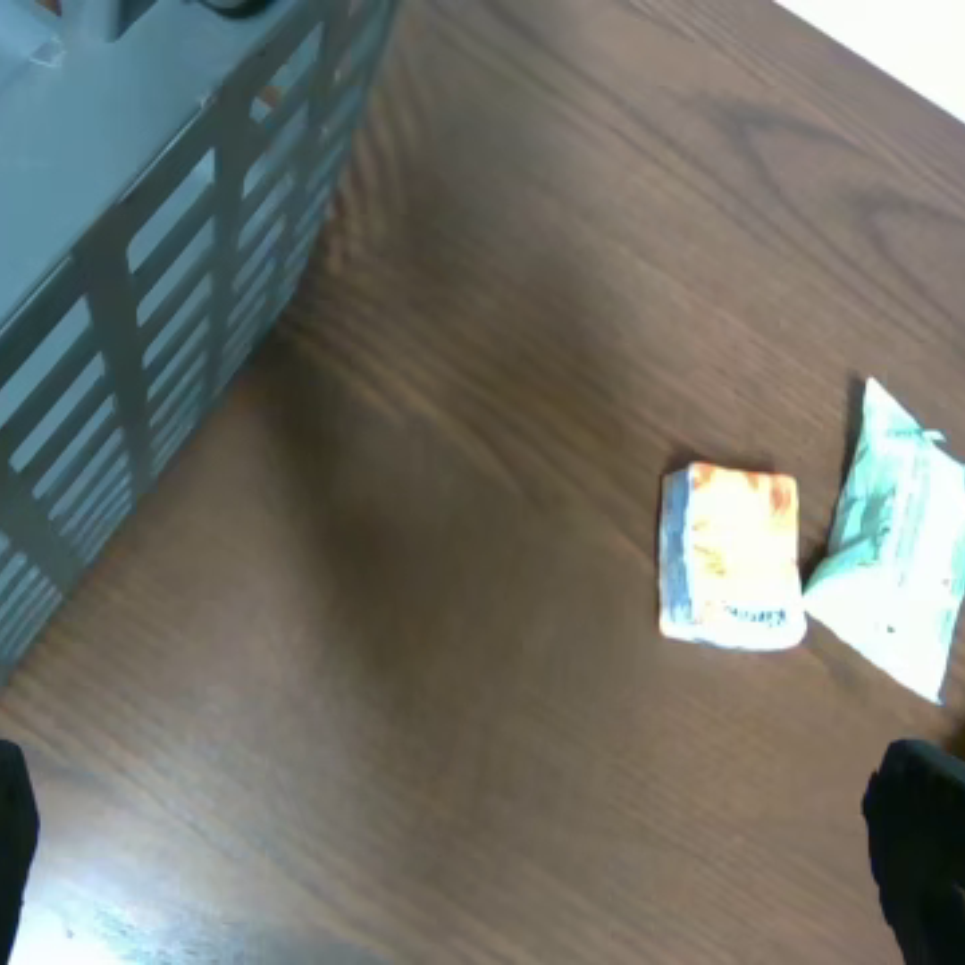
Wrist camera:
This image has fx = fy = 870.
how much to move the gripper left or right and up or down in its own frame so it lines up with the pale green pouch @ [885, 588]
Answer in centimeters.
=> right: 19 centimeters / down: 13 centimeters
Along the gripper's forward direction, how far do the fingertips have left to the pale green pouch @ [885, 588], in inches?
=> 9 inches
